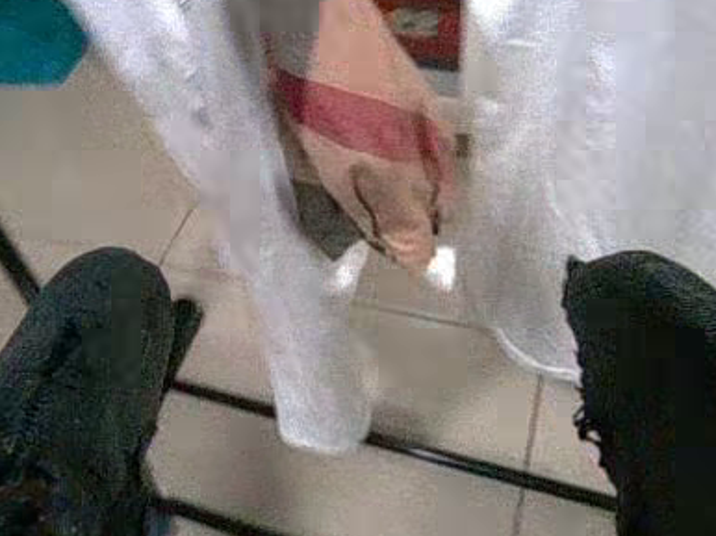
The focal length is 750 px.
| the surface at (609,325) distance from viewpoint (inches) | 3.6 |
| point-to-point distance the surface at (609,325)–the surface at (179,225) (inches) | 39.9 |
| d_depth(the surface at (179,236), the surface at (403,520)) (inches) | 9.8 |
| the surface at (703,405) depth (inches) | 2.9 |
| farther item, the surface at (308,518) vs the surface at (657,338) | surface at (308,518) |
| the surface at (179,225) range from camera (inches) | 41.7 |
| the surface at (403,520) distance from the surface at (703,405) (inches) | 30.3 |
